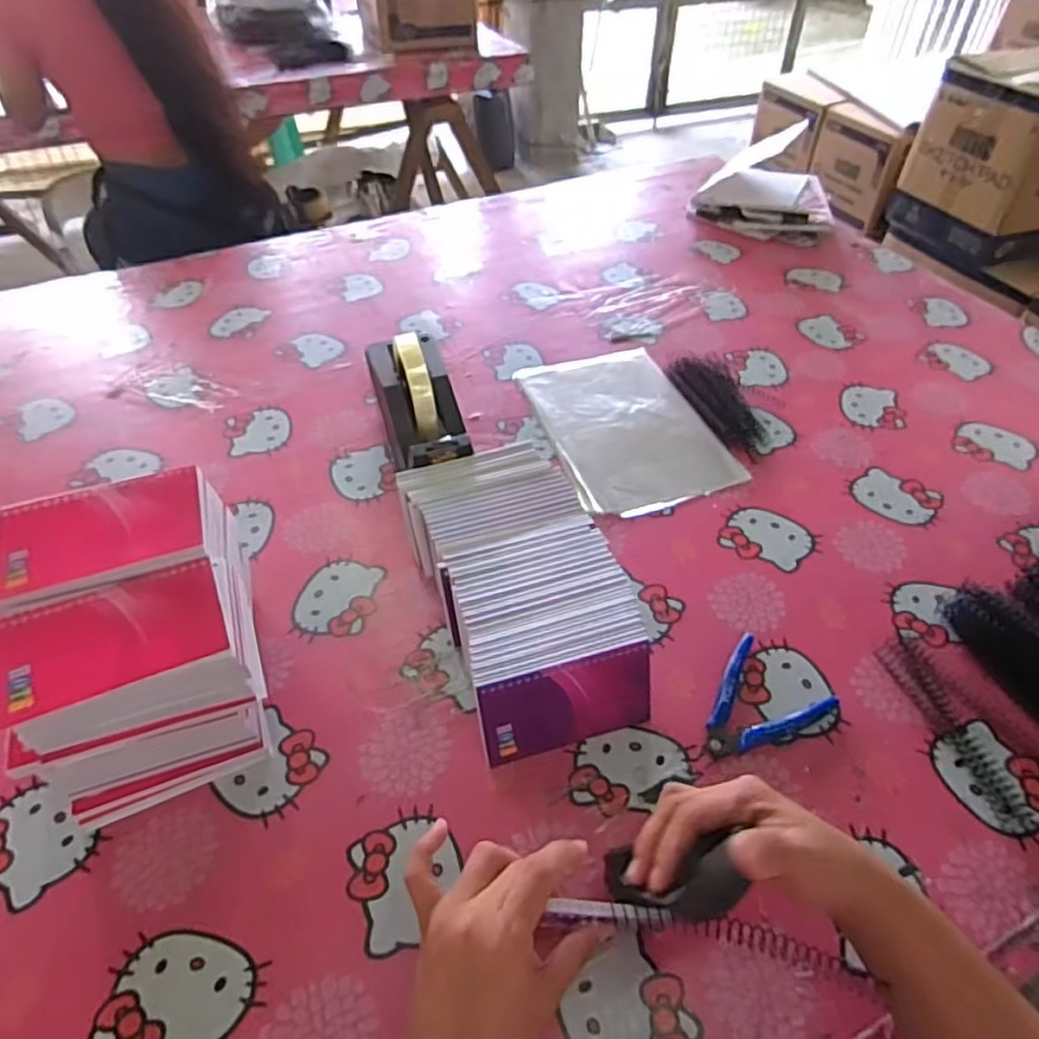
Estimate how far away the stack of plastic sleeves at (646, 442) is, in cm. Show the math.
Edge pixels: (514, 374), (749, 480)
Actual size parallel to the image plane ≈ 29.4 cm
Apparent size = √((749 - 514)² + (480 - 374)²) = 258 px
Focal length ≈ 680 px
Distance from the camera = focal length · actual size / apparent size = 680 · 29.4 / 258 = 77.5 cm
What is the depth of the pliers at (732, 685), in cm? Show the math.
Edge pixels: (711, 708), (840, 708)
Actual size parallel to the image plane ≈ 10.1 cm
Apparent size = 840 - 711 = 129 px
Distance from the camera = focal length · actual size / apparent size = 680 · 10.1 / 129 = 53.2 cm
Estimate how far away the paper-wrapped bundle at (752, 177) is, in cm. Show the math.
Edge pixels: (688, 206), (830, 206)
Actual size parallel to the image plane ≈ 23.5 cm
Apparent size = 830 - 688 = 142 px
Distance from the camera = focal length · actual size / apparent size = 680 · 23.5 / 142 = 112.5 cm
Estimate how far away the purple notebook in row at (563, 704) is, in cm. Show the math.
Edge pixels: (481, 727), (650, 682)
Actual size parallel to the image plane ≈ 12.7 cm
Apparent size = √((650 - 481)² + (727 - 682)²) = 175 px
Distance from the camera = focal length · actual size / apparent size = 680 · 12.7 / 175 = 49.3 cm
